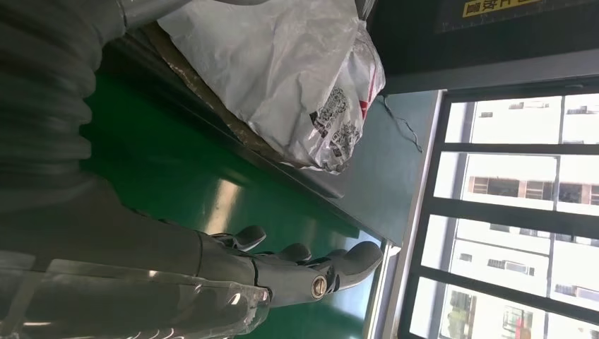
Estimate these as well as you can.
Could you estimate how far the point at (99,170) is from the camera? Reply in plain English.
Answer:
I'd say 0.241 m.
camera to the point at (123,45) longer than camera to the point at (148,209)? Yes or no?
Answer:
No.
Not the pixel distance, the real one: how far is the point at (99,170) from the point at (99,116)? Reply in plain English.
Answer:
That's roughly 0.041 m.
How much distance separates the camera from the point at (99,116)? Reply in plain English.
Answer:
That's 0.236 m.
